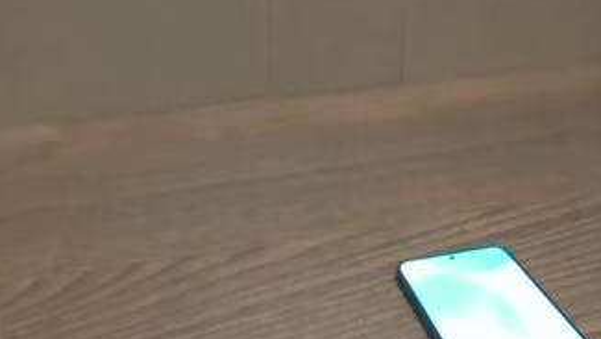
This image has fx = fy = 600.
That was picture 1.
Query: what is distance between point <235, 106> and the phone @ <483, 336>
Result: Somewhere around 36.7 cm.
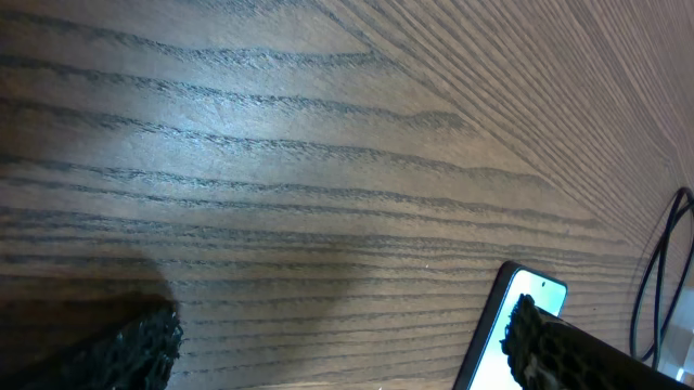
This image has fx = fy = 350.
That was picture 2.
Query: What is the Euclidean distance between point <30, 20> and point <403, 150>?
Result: They're about 10.7 cm apart.
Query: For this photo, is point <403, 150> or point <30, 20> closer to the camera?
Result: Point <30, 20> is closer.
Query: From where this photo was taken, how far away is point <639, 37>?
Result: I'd estimate 23.0 cm.
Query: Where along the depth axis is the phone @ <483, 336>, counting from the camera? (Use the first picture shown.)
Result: Estimated at 32.3 cm.
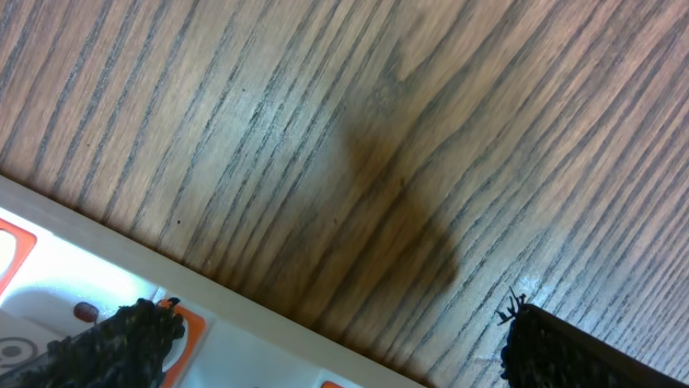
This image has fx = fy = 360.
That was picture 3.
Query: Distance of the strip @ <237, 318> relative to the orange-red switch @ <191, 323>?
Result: 1.3 cm
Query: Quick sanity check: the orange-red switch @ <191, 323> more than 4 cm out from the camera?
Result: Yes
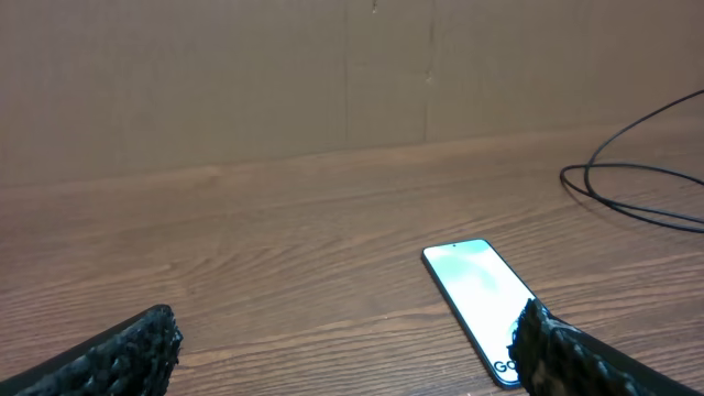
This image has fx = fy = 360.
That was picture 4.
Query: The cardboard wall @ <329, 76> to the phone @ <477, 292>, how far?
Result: About 40.1 cm.
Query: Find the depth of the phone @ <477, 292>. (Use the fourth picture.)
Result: Roughly 32.1 cm from the viewpoint.
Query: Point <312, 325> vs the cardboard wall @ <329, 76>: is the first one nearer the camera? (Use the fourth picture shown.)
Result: Yes
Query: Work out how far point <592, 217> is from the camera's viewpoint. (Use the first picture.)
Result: It's roughly 43.6 cm from the lens.
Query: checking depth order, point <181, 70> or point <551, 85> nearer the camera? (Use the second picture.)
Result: That would be point <181, 70>.
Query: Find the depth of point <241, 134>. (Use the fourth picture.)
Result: It's about 57.6 cm away.
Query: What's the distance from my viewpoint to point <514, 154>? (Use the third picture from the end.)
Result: Estimated at 17.6 cm.
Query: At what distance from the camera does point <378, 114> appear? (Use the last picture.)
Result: Estimated at 61.6 cm.
